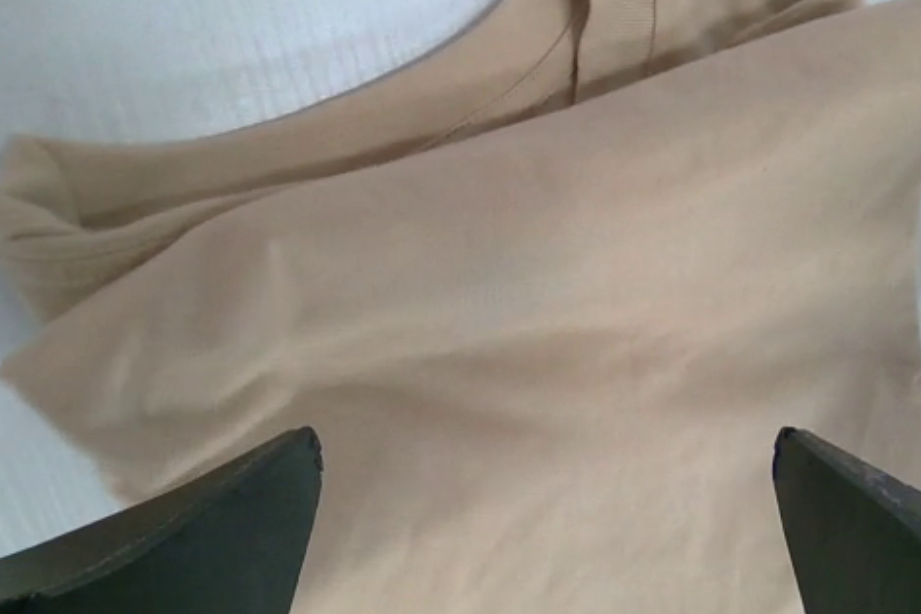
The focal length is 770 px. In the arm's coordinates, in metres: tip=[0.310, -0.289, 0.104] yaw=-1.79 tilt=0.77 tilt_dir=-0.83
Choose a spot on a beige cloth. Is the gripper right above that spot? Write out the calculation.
Beige cloth: at (545, 326)
Spot straight below the gripper: (392, 348)
Gap right in the image ≈ 0.050 m
Gap up in the image ≈ 0.001 m
Image right, in the arm's axes = (cos(yaw), sin(yaw)) = (cos(-1.79), sin(-1.79)) = (-0.217, -0.976)
Image up, in the arm's axes = (-sin(yaw), cos(yaw)) = (0.976, -0.217)
Move = gap right × image right + gap up × image up = 0.050 × (-0.217, -0.976) + 0.001 × (0.976, -0.217) = (-0.010, -0.049) m
Goal = tip + move = (0.310, -0.289) + (-0.010, -0.049) = (0.300, -0.338) m
Distance to move = √((-0.010)² + (-0.049)²) = 0.050 m
Lined up (within 0.02 m)? 0.050 ≥ 0.02, so no
